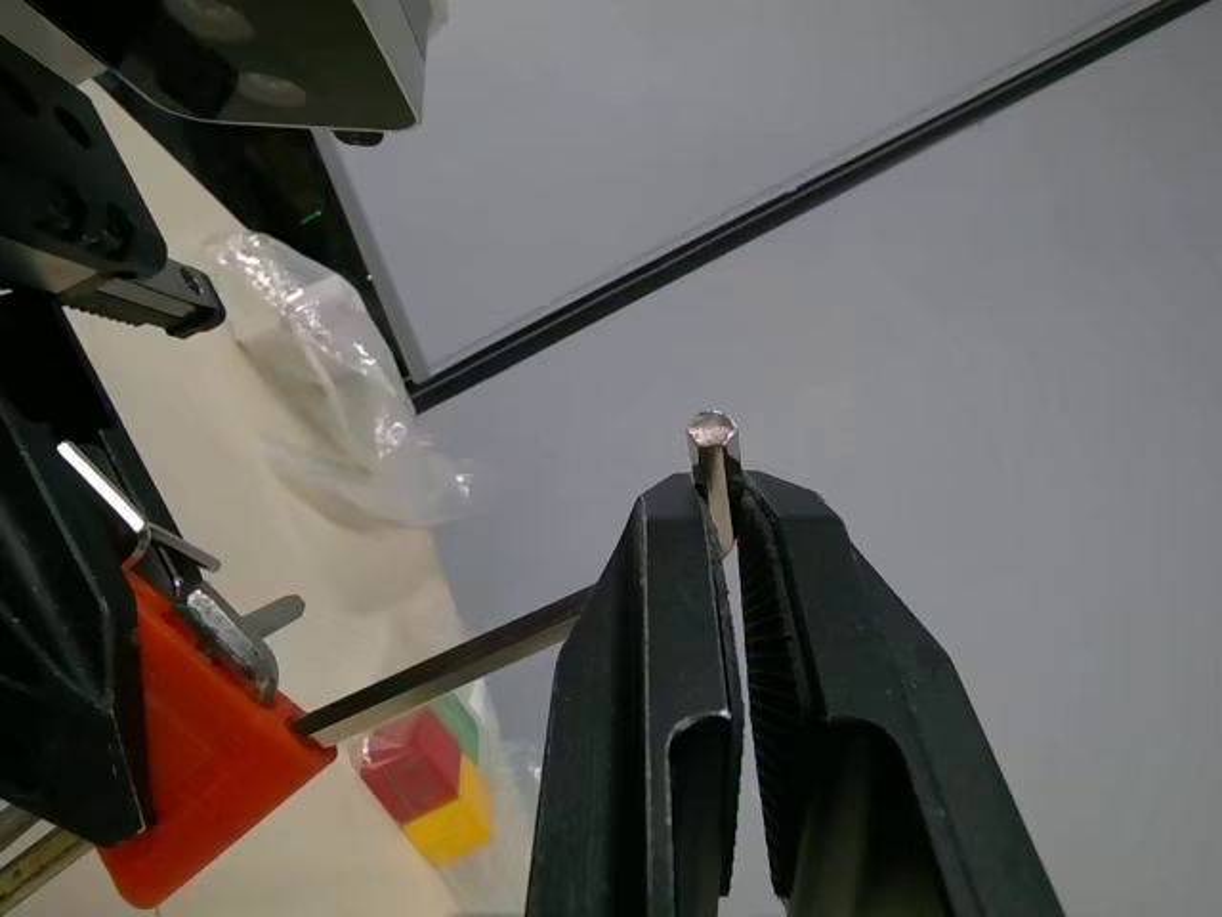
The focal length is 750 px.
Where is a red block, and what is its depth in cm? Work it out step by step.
Location: (413, 755)
Endpoints: (368, 788), (457, 743)
Span in the image = sqrt((457 - 368)^2 + (788 - 743)^2) = 100 px
Actual span ≈ 5.2 cm
Distance = focal length * actual span / span in the image = 750 * 5.2 / 100 = 39.0 cm
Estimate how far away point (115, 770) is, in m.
0.093
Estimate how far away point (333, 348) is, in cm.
47.7
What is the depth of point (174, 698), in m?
0.099
